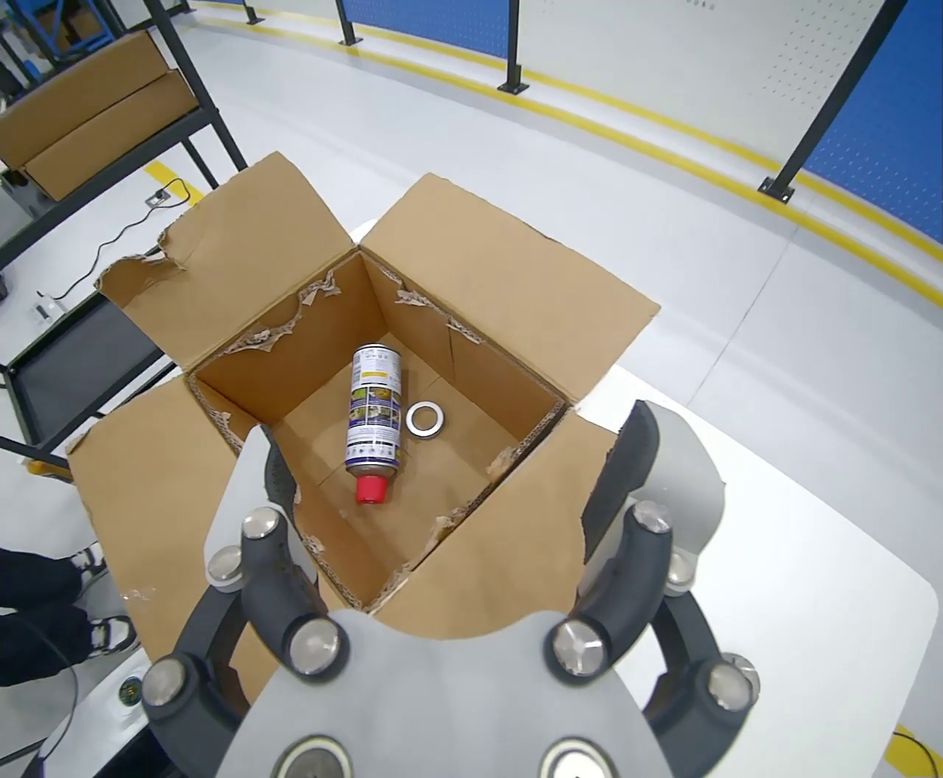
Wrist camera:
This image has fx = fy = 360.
Question: So how far is the white worktop at (773,560) from the spray can at (373,406) (cm)?
Answer: Around 48.2 cm

Question: Can you estimate how wide the spray can actually is (cm)?
Answer: Around 6.2 cm

Question: How much length does the spray can have (cm)?
Answer: Around 19.0 cm

Question: What's the z-distance of the cardboard box from the camera (cm)?
Answer: Around 38.4 cm

